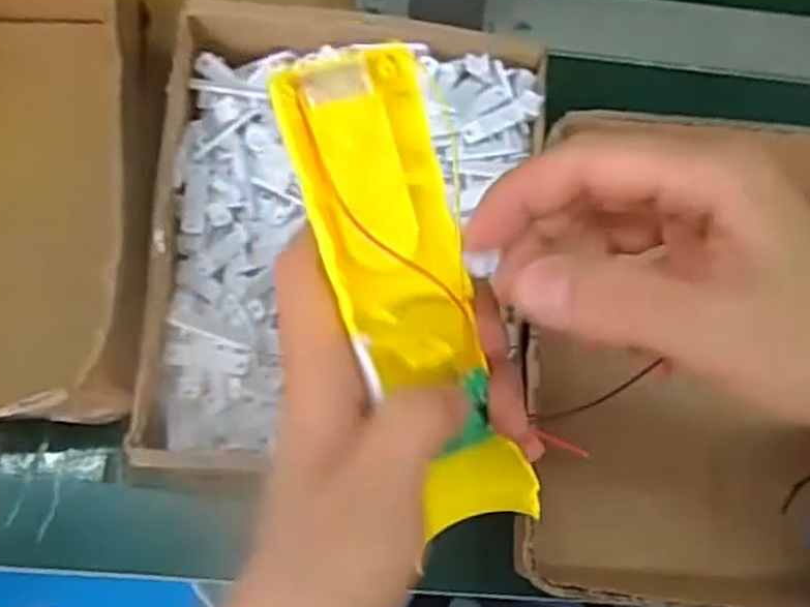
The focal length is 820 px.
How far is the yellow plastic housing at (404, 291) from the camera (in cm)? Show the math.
Endpoints: (335, 49), (470, 521)
Real size ≈ 15.6 cm
Size in pixels = √((470 - 335)² + (521 - 49)²) = 491 px
Distance = focal length × real size / size in pixels = 820 × 15.6 / 491 = 26.1 cm
